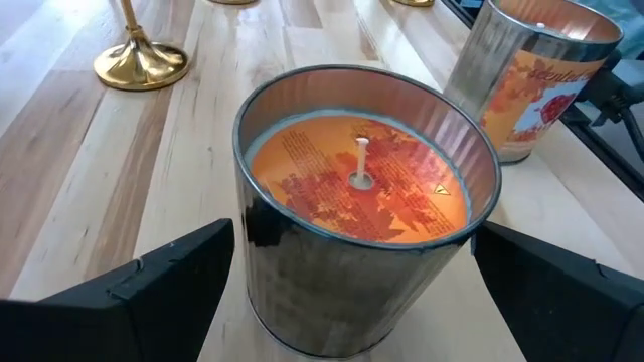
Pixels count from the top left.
To be aimed dead at the orange candle tin near (362, 201), I should move in my camera view up.
